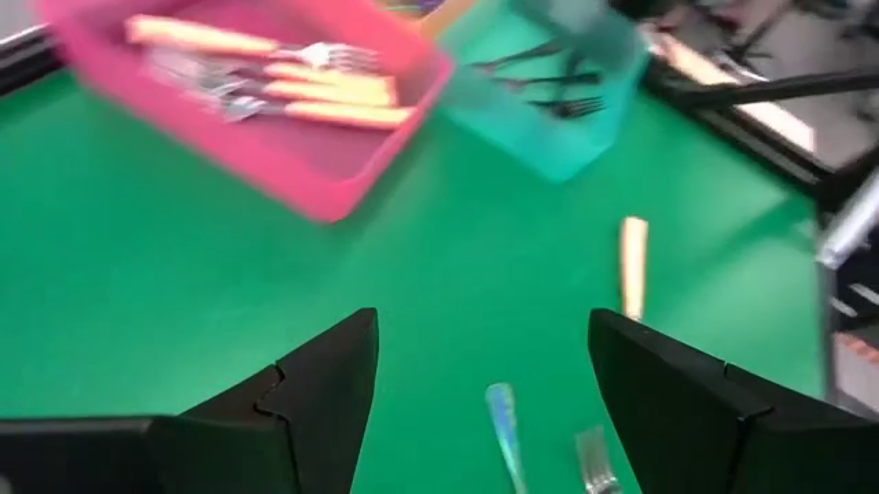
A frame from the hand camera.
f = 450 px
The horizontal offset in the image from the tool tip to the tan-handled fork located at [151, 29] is 25.4 cm to the left.
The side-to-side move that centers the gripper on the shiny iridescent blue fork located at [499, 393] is 2.9 cm to the right.
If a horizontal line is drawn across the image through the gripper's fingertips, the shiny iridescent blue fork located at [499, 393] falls below it.
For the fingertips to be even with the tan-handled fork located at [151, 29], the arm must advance 30.8 cm.
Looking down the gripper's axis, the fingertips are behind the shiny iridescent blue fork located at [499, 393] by 17.4 cm.
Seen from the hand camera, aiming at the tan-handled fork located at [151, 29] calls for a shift up.
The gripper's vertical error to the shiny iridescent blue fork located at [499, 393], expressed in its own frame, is 15.3 cm down.
